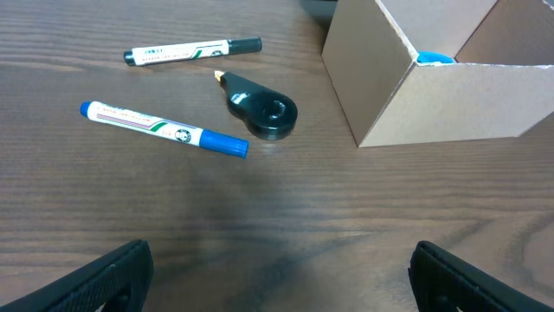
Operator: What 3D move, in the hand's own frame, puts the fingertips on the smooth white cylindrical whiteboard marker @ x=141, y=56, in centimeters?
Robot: left 13.2 / up 4.0 / forward 21.2
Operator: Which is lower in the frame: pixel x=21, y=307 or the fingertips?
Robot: pixel x=21, y=307
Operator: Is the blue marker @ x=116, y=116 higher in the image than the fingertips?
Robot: yes
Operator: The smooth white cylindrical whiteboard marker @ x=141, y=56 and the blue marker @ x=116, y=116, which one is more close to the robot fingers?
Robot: blue marker
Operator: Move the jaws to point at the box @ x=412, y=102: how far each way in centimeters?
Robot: right 10.0 / up 1.6
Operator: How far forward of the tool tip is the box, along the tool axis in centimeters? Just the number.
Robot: 13.5
